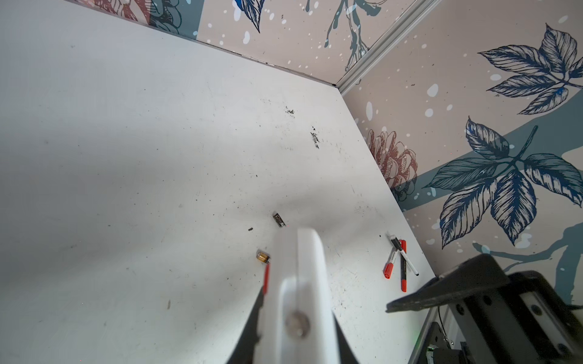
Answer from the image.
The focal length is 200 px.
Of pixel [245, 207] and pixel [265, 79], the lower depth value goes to pixel [245, 207].
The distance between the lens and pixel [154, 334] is 0.20 m.
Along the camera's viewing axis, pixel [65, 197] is 0.21 m out.
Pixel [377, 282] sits 0.45 m from the camera.
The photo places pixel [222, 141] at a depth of 0.36 m.
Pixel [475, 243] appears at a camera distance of 0.60 m.
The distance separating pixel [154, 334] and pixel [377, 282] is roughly 0.41 m.
